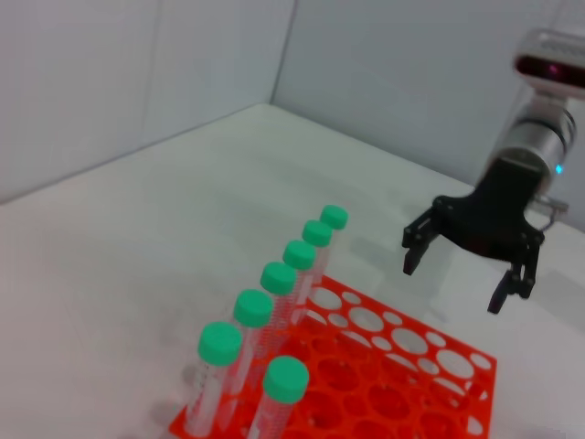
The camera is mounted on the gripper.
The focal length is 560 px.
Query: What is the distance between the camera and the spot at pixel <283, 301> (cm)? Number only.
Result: 34.3
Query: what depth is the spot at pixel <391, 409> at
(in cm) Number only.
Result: 36.8
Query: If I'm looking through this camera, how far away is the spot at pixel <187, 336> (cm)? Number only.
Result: 43.7
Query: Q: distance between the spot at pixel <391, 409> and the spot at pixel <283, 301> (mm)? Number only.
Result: 105
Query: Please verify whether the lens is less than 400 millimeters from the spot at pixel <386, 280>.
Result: No
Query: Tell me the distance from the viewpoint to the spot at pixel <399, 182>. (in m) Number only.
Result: 0.846
